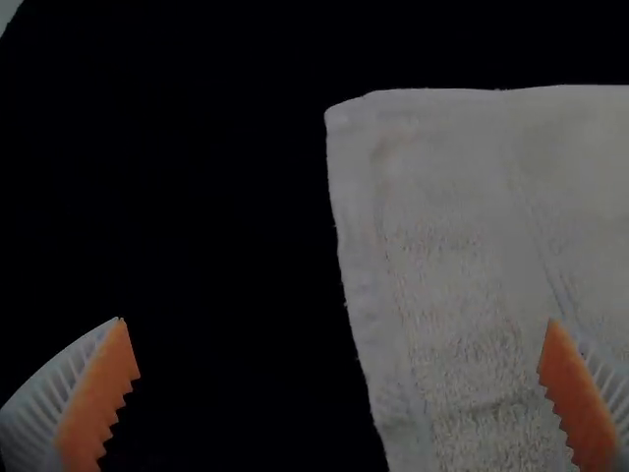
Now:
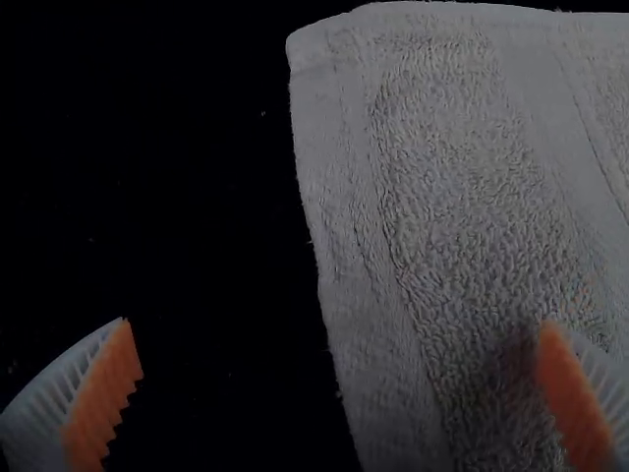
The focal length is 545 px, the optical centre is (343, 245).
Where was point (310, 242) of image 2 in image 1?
[334, 226]
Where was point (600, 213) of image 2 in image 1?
[510, 216]
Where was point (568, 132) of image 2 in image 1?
[494, 169]
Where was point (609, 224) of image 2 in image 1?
[516, 222]
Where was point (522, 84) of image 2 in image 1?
[467, 140]
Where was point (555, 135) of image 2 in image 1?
[485, 170]
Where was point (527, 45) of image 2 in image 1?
[473, 116]
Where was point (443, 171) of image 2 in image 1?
[413, 190]
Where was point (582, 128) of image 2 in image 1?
[504, 166]
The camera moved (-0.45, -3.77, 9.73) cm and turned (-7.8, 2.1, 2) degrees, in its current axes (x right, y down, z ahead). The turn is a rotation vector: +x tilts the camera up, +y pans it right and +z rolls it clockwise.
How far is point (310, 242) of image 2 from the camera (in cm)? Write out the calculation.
Same point in image 1: (334, 226)
Lens distortion: small
Without the rotation = (334, 226) rotated by (7.8, -2.1, -2) degrees = (312, 152)
Disparity in y = 152 - 242 = -90 px
Pixels from centre = 152 - 245 = -93 px
Depth = (focal length × move down - pixels from centre × move ahead) / disparity = (545 × (-3.77) - (-93) × 9.73) / (-90) = (-2054.65 - (-904.89)) / (-90) = -1149.76 / (-90) = 12.8 cm
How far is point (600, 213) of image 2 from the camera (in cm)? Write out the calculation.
Same point in image 1: (510, 216)
Lens distortion: too large to triangulate
Estimated depth ≈ 12.9 cm
